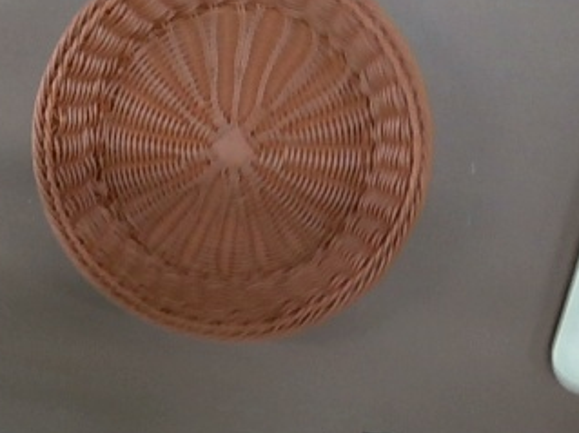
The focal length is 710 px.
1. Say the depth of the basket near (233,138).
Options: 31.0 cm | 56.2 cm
56.2 cm
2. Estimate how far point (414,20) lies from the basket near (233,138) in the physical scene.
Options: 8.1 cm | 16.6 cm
16.6 cm
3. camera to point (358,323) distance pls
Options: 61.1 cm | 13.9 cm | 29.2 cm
61.1 cm
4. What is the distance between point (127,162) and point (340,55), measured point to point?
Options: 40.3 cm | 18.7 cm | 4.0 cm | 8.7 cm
18.7 cm
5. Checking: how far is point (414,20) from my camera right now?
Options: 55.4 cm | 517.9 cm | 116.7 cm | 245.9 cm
55.4 cm
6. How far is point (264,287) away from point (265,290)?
0.3 cm
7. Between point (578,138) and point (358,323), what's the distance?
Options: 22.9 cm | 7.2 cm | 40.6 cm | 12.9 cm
22.9 cm
